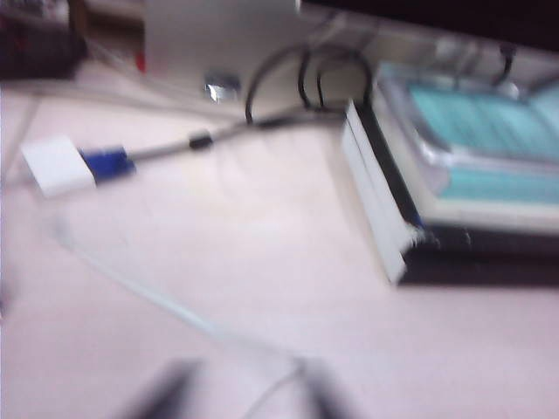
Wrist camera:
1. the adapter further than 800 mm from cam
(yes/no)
no
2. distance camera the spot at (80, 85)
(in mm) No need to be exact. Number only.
432
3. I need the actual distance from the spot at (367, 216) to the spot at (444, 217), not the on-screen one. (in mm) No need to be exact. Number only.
80
